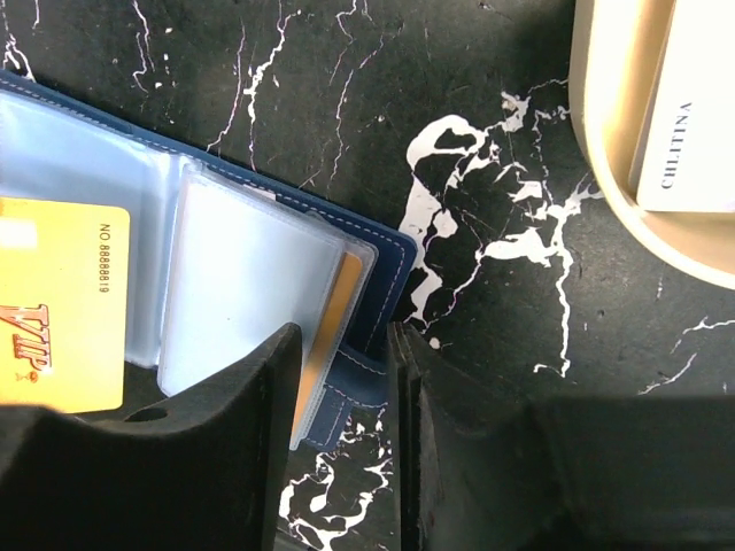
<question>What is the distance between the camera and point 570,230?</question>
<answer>~127 mm</answer>
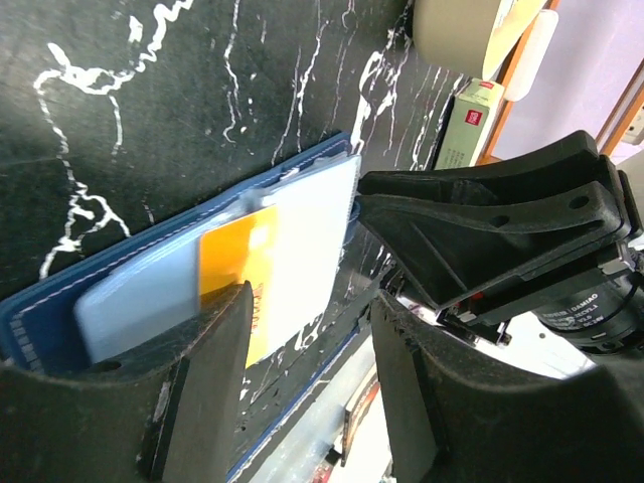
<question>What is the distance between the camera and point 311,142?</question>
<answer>~172 mm</answer>
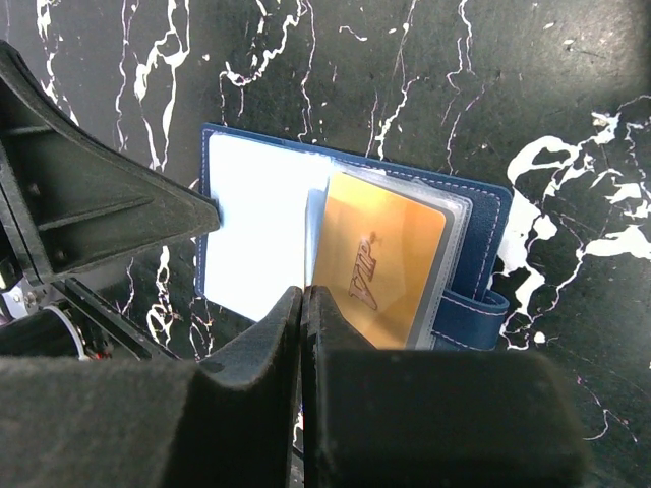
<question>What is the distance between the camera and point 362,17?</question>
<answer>~154 mm</answer>
